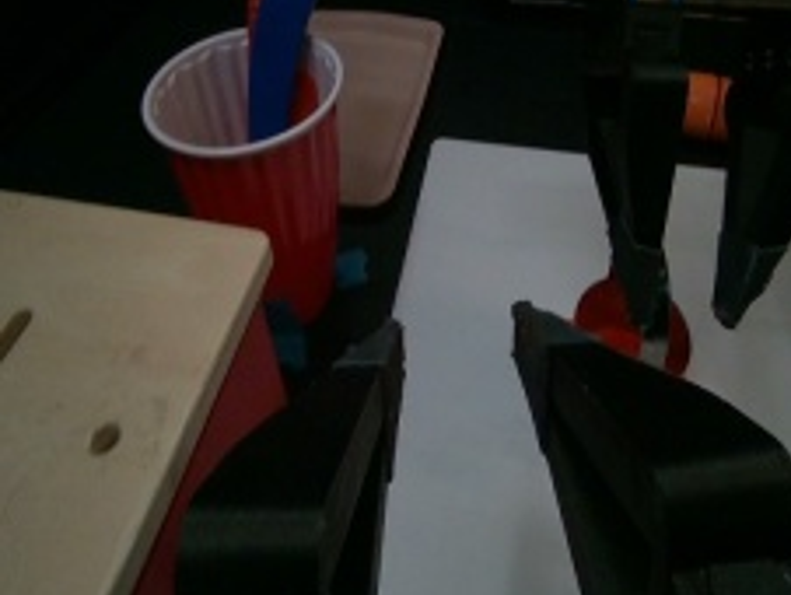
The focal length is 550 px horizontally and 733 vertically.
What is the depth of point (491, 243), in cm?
34.9
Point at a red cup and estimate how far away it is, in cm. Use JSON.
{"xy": [285, 187], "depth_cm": 26.2}
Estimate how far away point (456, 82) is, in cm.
46.2
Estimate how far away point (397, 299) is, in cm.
32.4
